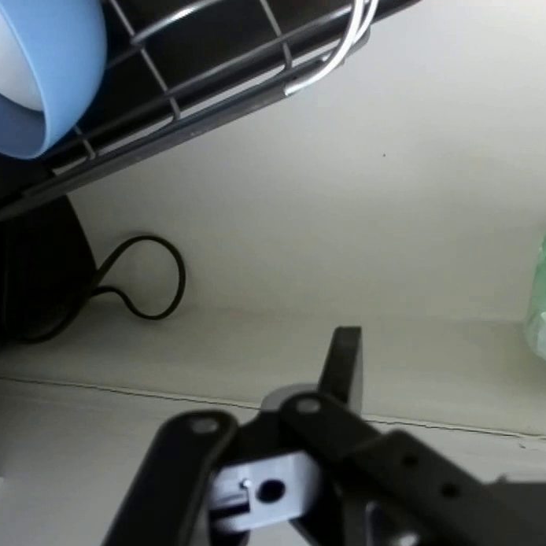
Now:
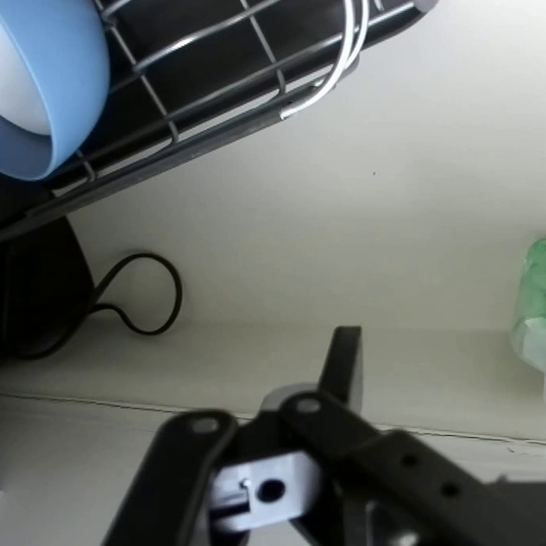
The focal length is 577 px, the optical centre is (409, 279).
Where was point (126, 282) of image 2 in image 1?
[128, 264]
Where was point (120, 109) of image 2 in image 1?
[119, 85]
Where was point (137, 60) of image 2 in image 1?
[135, 31]
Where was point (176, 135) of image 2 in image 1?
[177, 113]
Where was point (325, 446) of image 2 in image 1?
on the gripper
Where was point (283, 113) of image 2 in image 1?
[288, 89]
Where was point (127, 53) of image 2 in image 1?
[125, 24]
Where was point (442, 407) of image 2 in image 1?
[451, 399]
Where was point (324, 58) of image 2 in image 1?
[332, 31]
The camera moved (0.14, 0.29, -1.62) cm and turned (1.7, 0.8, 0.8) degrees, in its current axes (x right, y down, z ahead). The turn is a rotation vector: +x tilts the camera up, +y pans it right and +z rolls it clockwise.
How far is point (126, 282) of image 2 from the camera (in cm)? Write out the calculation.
In image 1: (128, 264)
Lens distortion: small
Without the rotation = (128, 264) rotated by (-1.7, -0.8, -0.8) degrees = (118, 285)
Parallax in x = 118 - 126 = -8 px, too small to triangulate
Depth by eye: about 54.0 cm
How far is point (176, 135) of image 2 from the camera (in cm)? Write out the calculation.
In image 1: (177, 113)
Lens distortion: small
Without the rotation = (177, 113) rotated by (-1.7, -0.8, -0.8) degrees = (167, 134)
Parallax in x = 167 - 176 = -9 px, too small to triangulate
Depth by eye: about 37.0 cm
